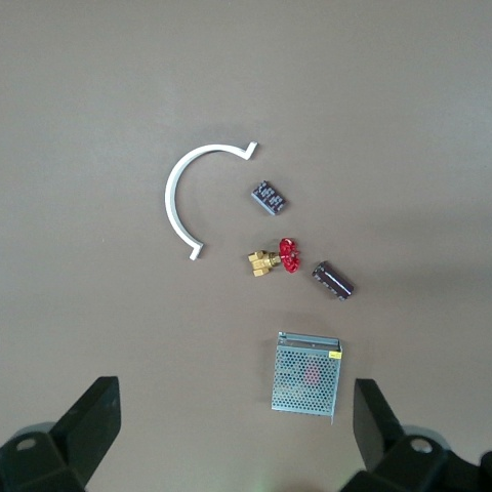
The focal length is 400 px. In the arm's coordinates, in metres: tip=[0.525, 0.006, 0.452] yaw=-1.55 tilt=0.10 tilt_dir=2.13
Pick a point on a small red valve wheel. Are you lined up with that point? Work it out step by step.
Small red valve wheel: pixel (289, 253)
Going straight down, the gripper lands at: (280, 252)
Error right in the picture ≈ 0.013 m
Error up in the picture ≈ -0.002 m
Picture right, in the arm's axes = (cos(yaw), sin(yaw)) = (cos(-1.55), sin(-1.55)) = (0.021, -1.000)
Picture up, in the arm's axes = (-sin(yaw), cos(yaw)) = (1.000, 0.021)
Move = error right · picture right + error up · picture up = 0.013 · (0.021, -1.000) + (-0.002) · (1.000, 0.021) = (-0.002, -0.013) m
New position = tip + move = (0.525, 0.006) + (-0.002, -0.013) = (0.523, -0.007) m
Length of the move = √((-0.002)² + (-0.013)²) = 0.013 m
Lined up (within 0.02 m)? 0.013 < 0.02, so yes
